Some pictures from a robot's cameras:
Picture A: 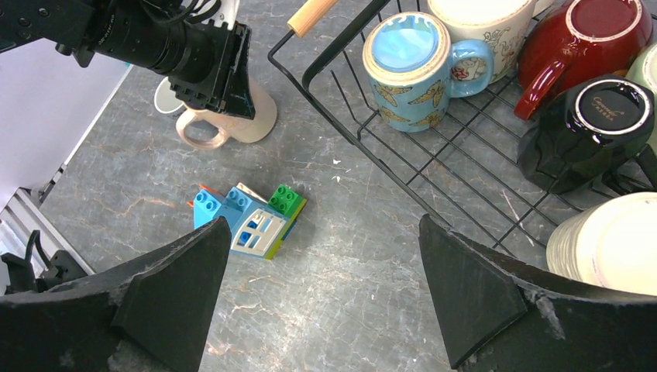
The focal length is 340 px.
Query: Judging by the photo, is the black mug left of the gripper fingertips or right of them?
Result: right
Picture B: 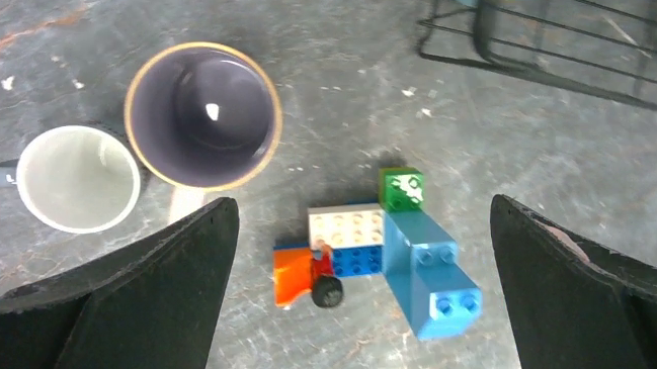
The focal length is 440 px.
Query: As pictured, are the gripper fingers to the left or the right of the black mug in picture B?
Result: right
